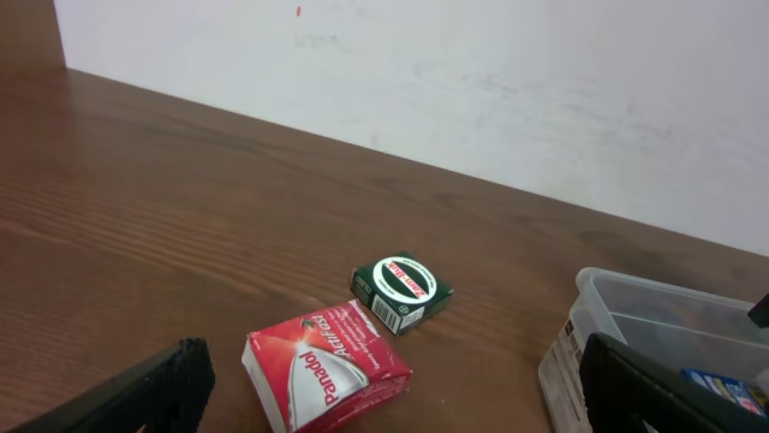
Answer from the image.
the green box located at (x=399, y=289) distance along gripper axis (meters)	0.193
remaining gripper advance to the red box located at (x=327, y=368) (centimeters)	9.8
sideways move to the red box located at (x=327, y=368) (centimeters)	left 3.7
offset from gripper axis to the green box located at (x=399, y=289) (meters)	right 0.008, down 0.123
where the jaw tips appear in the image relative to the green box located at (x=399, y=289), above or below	below
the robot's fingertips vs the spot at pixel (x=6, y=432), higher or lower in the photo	higher
